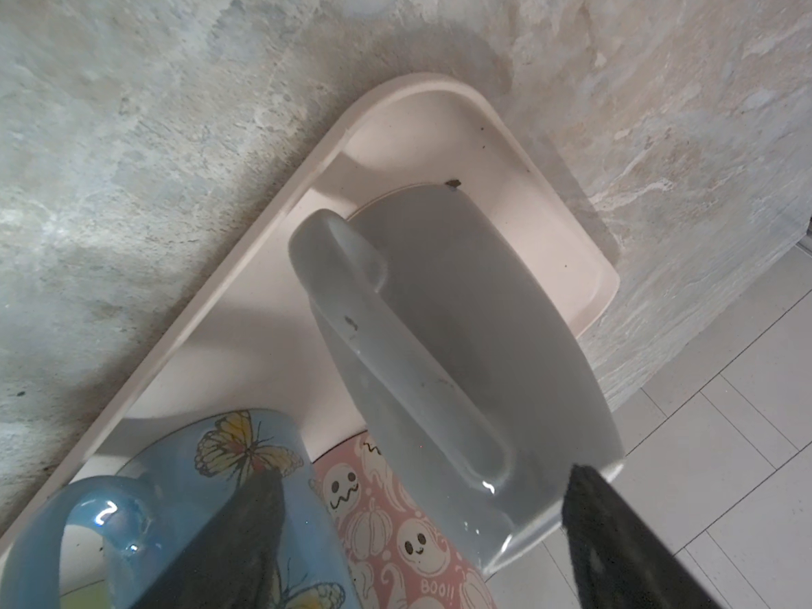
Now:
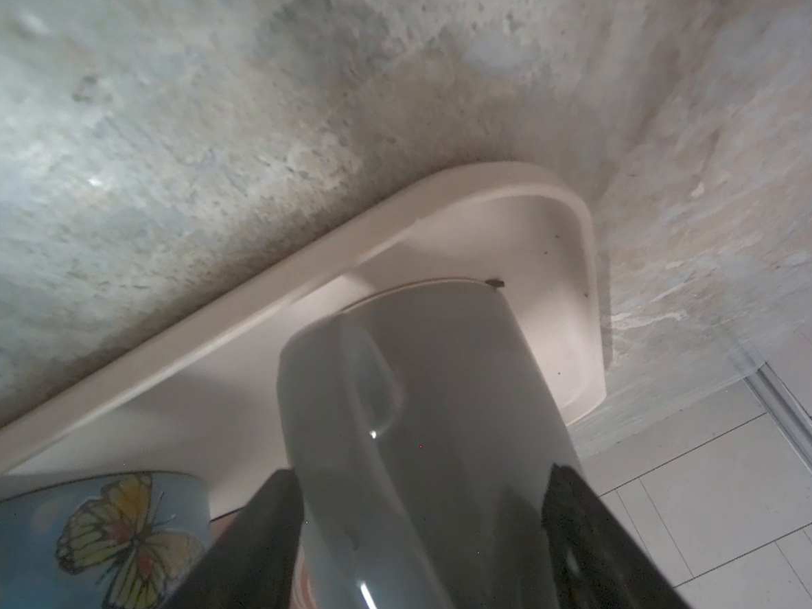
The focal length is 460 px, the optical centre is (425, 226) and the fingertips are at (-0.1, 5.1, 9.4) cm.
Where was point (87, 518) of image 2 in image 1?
[210, 442]
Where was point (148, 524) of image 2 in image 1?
[254, 442]
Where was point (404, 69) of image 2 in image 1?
[307, 35]
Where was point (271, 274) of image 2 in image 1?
[269, 205]
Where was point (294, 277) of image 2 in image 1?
[282, 198]
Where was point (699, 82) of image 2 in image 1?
out of view
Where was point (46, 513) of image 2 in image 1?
[184, 446]
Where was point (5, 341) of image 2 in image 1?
[121, 300]
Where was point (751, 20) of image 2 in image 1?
out of view
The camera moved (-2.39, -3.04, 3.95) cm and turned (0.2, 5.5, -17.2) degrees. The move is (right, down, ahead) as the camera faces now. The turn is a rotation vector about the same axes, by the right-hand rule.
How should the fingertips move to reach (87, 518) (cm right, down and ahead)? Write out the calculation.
Same point in image 1: (210, 442)
Lens distortion: small
Without the rotation = (210, 442) rotated by (-0.2, -5.5, 17.2) degrees = (94, 372)
Parallax in y = 372 - 518 = -146 px
Pixels from centre = 372 - 226 = 146 px
Depth = (focal length × move down - pixels from centre × move ahead) / parallax = (460 × (-3.04) - 146 × 3.95) / (-146) = (-1398.4 - 576.7) / (-146) = -1975.1 / (-146) = 13.5 cm
Right of the camera ≈ -9.9 cm
Down from the camera ≈ 7.9 cm
From the fingertips = (right, down, depth) - fingertips = (-9.9, 7.9, 13.5) - (-0.1, 5.1, 9.4) = (-9.8, 2.8, 4.1) cm
Between the fingers? no
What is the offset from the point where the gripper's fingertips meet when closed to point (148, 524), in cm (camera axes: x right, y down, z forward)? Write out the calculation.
Same point in image 1: (254, 442)
Lens distortion: small
Without the rotation = (254, 442) rotated by (-0.2, -5.5, 17.2) degrees = (141, 384)
Parallax in y = 384 - 524 = -140 px
Pixels from centre = 384 - 226 = 158 px
Depth = (focal length × move down - pixels from centre × move ahead) / parallax = (460 × (-3.04) - 158 × 3.95) / (-140) = (-1398.4 - 624.1) / (-140) = -2022.5 / (-140) = 14.4 cm
Right of the camera ≈ -8.7 cm
Down from the camera ≈ 8.7 cm
From the fingertips = (right, down, depth) - fingertips = (-8.7, 8.7, 14.4) - (-0.1, 5.1, 9.4) = (-8.6, 3.6, 5.0) cm
Between the fingers? no
